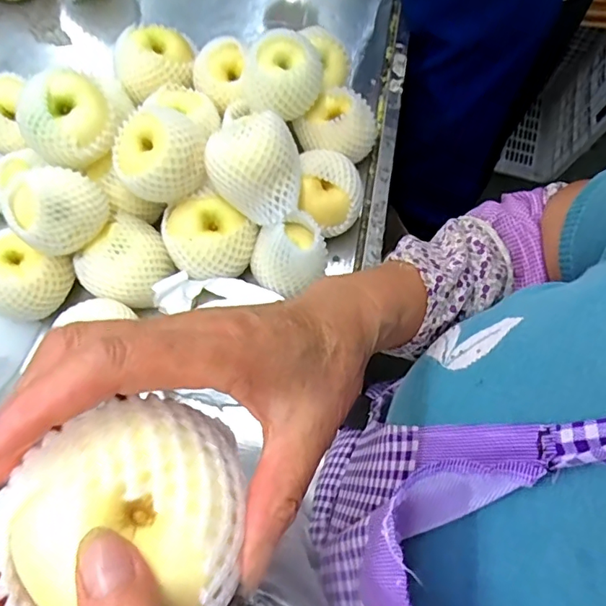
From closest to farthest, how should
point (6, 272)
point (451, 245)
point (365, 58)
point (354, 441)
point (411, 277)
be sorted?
point (411, 277), point (451, 245), point (354, 441), point (6, 272), point (365, 58)

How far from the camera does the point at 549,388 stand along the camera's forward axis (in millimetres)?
200

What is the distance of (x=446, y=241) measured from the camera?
0.327 meters

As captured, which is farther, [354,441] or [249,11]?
[249,11]

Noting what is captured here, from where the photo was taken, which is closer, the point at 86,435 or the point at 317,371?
the point at 86,435

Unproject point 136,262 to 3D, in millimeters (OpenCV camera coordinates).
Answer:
(-168, -40, 521)

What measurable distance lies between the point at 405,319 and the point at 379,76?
21.83 inches

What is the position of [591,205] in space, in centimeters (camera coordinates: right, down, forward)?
(15.9, -5.4, 28.4)

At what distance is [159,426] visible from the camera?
186mm

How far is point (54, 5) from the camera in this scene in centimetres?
71.9

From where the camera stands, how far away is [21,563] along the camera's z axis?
17.2 centimetres

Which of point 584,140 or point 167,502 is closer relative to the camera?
point 167,502

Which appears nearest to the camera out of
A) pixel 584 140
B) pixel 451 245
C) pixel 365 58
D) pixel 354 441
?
pixel 451 245

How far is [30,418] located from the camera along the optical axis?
0.522 feet

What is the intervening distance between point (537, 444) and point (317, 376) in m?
0.087

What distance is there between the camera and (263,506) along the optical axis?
193mm

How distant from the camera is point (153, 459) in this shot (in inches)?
7.00

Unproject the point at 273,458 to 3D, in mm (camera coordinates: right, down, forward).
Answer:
(-12, 61, 203)

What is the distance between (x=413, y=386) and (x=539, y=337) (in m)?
0.072

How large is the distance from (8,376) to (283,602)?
1.431 feet

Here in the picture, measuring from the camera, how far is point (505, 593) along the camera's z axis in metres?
0.190

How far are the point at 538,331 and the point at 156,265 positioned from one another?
1.349 feet

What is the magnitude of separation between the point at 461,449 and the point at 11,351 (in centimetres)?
51.7
